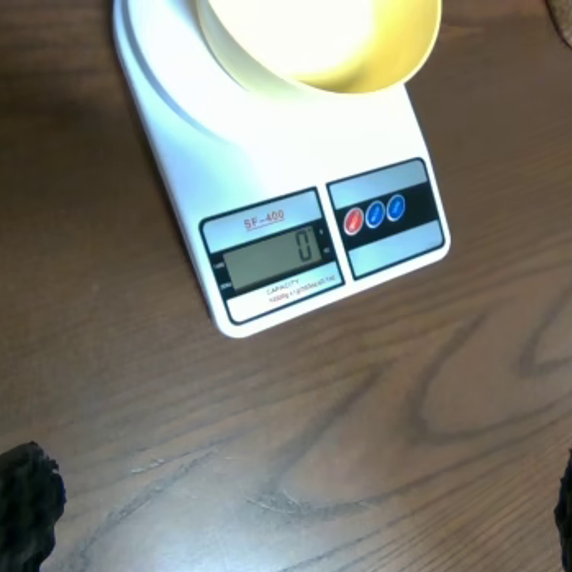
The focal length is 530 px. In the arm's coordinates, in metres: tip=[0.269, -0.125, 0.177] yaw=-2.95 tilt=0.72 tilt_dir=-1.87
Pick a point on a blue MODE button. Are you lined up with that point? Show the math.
Blue MODE button: at (395, 205)
Spot straight below the gripper: (168, 417)
Offset right in the image ≈ 0.118 m
Offset up in the image ≈ 0.119 m
Image right, in the arm's axes = (cos(yaw), sin(yaw)) = (cos(-2.95), sin(-2.95)) = (-0.982, -0.190)
Image up, in the arm's axes = (-sin(yaw), cos(yaw)) = (0.190, -0.982)
Move = offset right × image right + offset up × image up = 0.118 × (-0.982, -0.190) + 0.119 × (0.190, -0.982) = (-0.093, -0.139) m
Target = tip + move = (0.269, -0.125) + (-0.093, -0.139) = (0.176, -0.264) m
Length of the move = √((-0.093)² + (-0.139)²) = 0.167 m
Lined up (within 0.02 m)? 0.167 ≥ 0.02, so no
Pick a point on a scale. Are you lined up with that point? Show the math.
Scale: at (297, 172)
Spot straight below the gripper: (168, 417)
Offset right in the image ≈ 0.055 m
Offset up in the image ≈ 0.127 m
Image right, in the arm's axes = (cos(yaw), sin(yaw)) = (cos(-2.95), sin(-2.95)) = (-0.982, -0.190)
Image up, in the arm's axes = (-sin(yaw), cos(yaw)) = (0.190, -0.982)
Move = offset right × image right + offset up × image up = 0.055 × (-0.982, -0.190) + 0.127 × (0.190, -0.982) = (-0.030, -0.135) m
Target = tip + move = (0.269, -0.125) + (-0.030, -0.135) = (0.239, -0.260) m
Length of the move = √((-0.030)² + (-0.135)²) = 0.138 m
Lined up (within 0.02 m)? 0.138 ≥ 0.02, so no
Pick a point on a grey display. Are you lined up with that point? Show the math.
Grey display: at (286, 253)
Spot straight below the gripper: (168, 417)
Offset right in the image ≈ 0.052 m
Offset up in the image ≈ 0.085 m
Image right, in the arm's axes = (cos(yaw), sin(yaw)) = (cos(-2.95), sin(-2.95)) = (-0.982, -0.190)
Image up, in the arm's axes = (-sin(yaw), cos(yaw)) = (0.190, -0.982)
Move = offset right × image right + offset up × image up = 0.052 × (-0.982, -0.190) + 0.085 × (0.190, -0.982) = (-0.035, -0.093) m
Target = tip + move = (0.269, -0.125) + (-0.035, -0.093) = (0.234, -0.218) m
Length of the move = √((-0.035)² + (-0.093)²) = 0.099 m
Lined up (within 0.02 m)? 0.099 ≥ 0.02, so no
